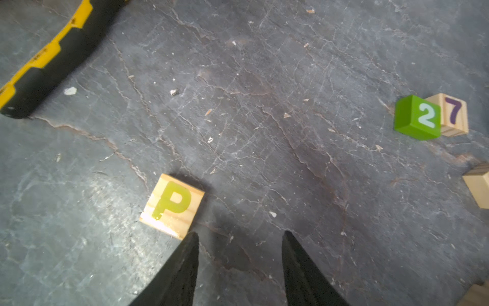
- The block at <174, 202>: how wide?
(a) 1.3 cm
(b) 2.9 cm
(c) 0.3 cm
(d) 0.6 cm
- (b) 2.9 cm
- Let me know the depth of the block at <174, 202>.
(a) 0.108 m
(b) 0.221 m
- (a) 0.108 m
